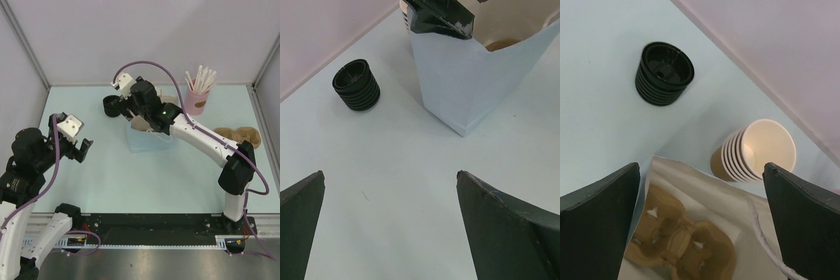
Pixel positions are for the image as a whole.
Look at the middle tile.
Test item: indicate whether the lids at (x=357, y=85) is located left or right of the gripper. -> Left.
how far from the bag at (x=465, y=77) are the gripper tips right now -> About 21.9 cm.
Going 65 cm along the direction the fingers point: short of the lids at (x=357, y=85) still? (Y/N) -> N.
